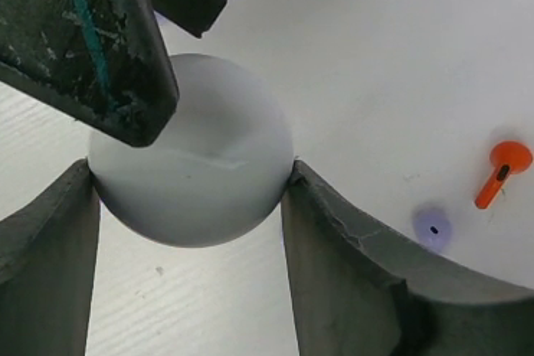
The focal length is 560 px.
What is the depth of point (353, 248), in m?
0.087
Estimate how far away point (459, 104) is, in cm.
25.0
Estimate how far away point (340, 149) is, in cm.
25.8
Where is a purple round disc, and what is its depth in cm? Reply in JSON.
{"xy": [432, 224], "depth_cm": 24.3}
